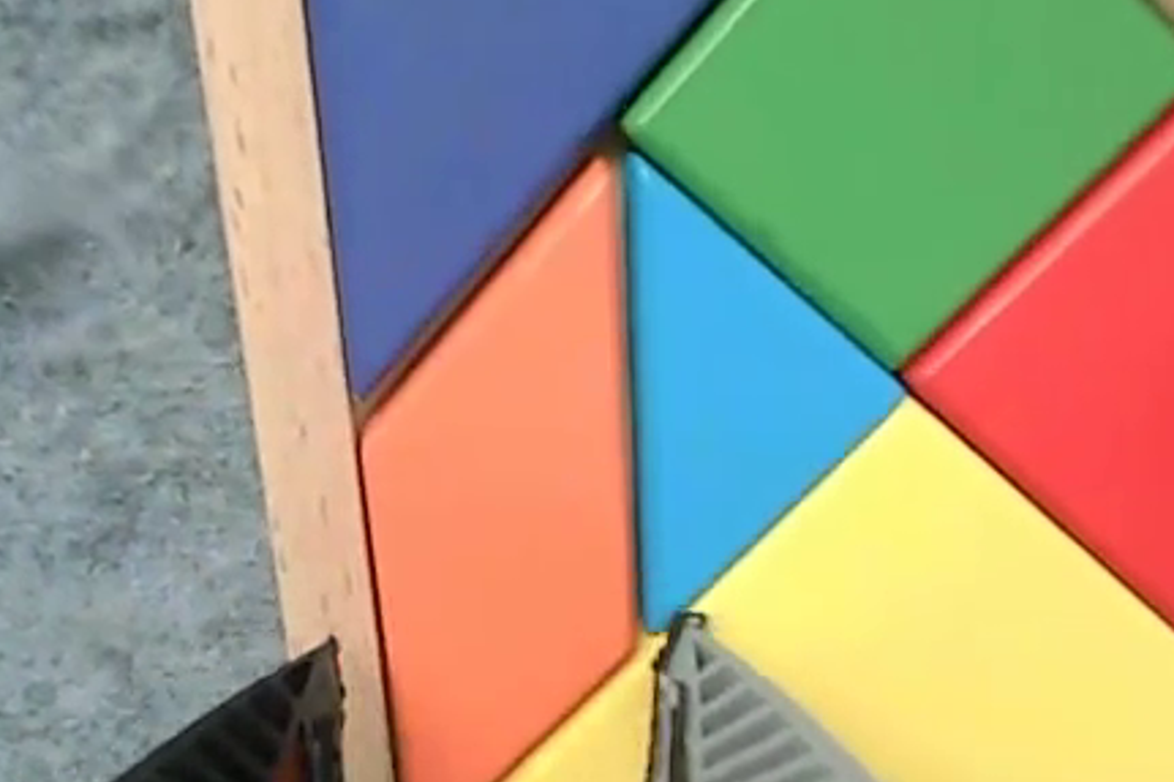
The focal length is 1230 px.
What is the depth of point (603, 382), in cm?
11.4
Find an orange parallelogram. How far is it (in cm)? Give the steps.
Position in the image: (491, 505)
Edge pixels: (365, 508), (629, 495)
Size in pixels = √((629 - 365)² + (508 - 495)²) = 264 px
Real size ≈ 2.6 cm
Distance = focal length × real size / size in pixels = 1230 × 2.6 / 264 = 12.1 cm
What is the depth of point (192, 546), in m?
0.131
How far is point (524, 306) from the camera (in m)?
0.112
